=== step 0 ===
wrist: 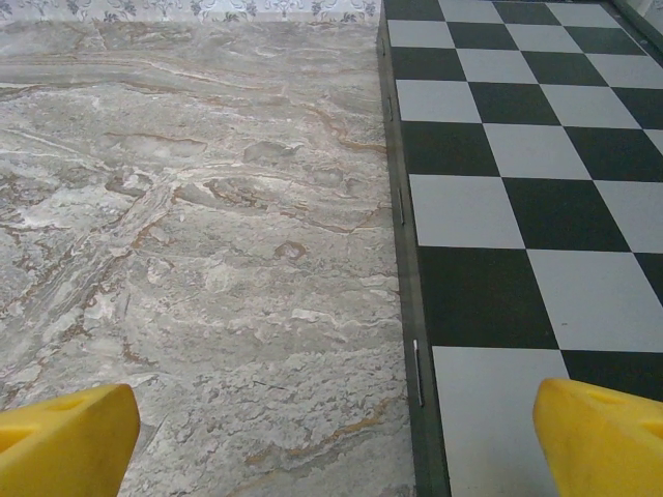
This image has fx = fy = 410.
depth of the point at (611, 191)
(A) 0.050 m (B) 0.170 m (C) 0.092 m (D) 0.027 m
B
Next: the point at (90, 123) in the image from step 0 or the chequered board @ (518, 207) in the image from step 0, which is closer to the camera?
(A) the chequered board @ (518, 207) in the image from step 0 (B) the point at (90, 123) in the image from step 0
A
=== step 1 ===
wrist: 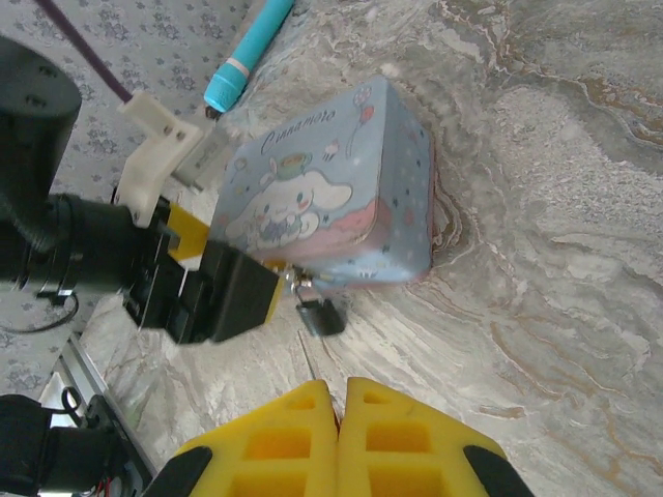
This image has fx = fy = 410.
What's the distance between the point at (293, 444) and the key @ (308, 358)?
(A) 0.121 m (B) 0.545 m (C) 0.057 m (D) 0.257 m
D
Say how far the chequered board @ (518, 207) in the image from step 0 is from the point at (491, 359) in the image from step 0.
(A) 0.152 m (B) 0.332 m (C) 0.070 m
C
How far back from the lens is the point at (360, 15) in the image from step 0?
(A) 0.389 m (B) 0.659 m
A
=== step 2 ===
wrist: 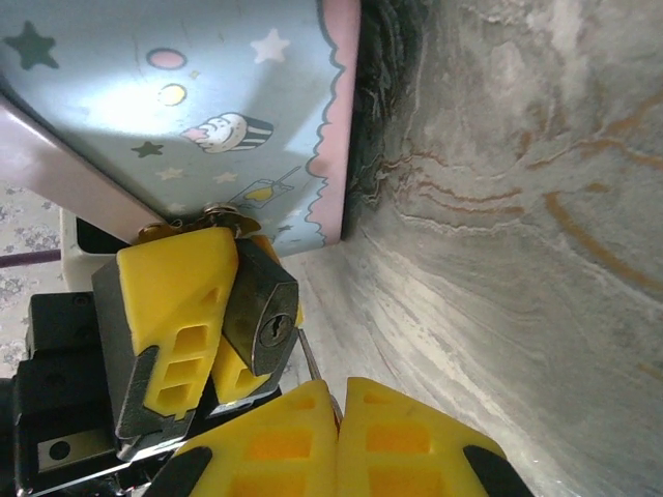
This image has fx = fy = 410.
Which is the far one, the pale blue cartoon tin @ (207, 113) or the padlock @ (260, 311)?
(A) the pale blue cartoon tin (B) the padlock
B
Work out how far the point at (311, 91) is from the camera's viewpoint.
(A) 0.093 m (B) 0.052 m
A
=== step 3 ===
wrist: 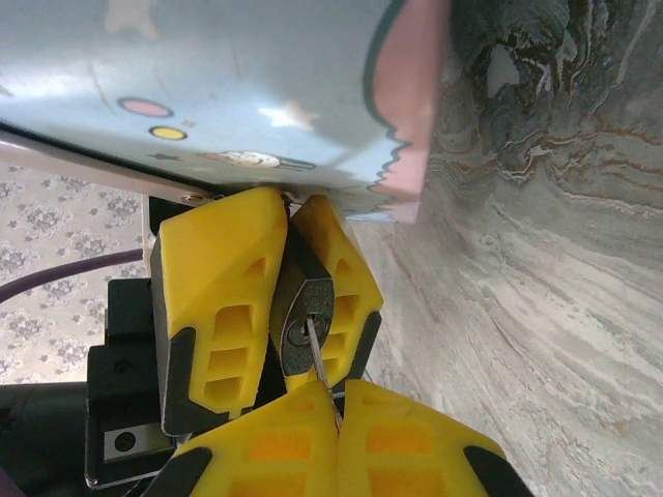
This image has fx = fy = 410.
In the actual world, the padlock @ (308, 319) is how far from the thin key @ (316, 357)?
0.010 m
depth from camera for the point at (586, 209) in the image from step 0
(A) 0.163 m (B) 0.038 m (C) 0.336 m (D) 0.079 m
A
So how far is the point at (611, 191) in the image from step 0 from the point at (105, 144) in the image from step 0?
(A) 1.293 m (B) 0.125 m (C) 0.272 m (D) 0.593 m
C
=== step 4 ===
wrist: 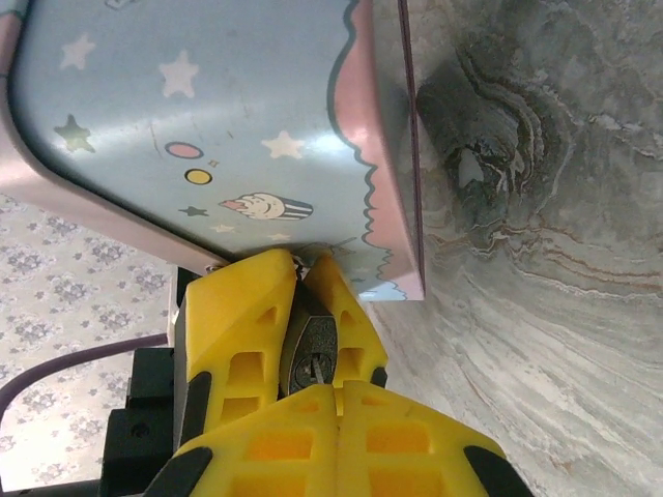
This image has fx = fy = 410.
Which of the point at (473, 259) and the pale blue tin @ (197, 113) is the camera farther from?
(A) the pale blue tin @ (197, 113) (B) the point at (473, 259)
B
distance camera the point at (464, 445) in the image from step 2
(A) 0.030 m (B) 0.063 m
B
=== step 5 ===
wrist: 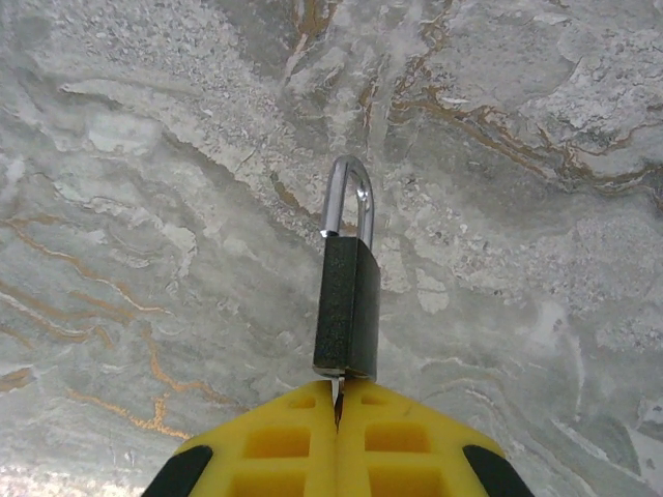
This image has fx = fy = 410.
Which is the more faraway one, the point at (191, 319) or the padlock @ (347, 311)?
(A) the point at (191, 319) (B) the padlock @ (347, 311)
A
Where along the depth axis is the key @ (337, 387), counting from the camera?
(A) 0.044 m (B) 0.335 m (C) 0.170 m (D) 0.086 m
D
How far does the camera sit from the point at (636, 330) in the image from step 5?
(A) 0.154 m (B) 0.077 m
A
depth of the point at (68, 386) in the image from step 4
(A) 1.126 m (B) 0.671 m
B
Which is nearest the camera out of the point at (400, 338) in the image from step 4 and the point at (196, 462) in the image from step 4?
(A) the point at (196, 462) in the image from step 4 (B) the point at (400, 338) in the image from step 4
A
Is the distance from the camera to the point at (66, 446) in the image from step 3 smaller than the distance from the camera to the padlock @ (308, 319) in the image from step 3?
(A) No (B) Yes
A
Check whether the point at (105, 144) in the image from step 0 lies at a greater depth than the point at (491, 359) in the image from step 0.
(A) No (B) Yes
B
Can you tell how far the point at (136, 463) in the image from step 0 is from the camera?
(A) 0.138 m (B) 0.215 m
A
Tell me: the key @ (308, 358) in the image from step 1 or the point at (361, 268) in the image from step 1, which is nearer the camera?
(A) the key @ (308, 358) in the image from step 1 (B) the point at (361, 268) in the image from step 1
B
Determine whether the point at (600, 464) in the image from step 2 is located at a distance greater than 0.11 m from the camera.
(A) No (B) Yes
A
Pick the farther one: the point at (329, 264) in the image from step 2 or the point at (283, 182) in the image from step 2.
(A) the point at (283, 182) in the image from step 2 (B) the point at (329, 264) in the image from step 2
B
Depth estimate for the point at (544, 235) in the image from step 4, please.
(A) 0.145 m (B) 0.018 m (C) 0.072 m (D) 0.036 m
A
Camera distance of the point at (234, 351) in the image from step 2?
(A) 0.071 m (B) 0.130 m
B
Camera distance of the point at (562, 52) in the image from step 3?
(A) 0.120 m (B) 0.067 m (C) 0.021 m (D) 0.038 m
A
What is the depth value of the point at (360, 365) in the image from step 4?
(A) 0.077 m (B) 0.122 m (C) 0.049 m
B
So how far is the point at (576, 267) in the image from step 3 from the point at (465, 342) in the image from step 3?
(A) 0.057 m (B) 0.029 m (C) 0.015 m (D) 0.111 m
D
